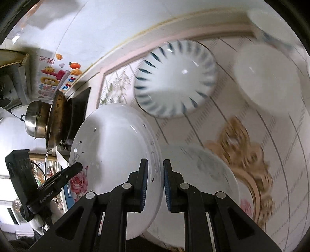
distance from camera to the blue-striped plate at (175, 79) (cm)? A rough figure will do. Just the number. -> 23
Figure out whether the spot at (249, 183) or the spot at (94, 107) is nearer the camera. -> spot at (249, 183)
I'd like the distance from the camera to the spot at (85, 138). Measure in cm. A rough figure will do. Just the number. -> 20
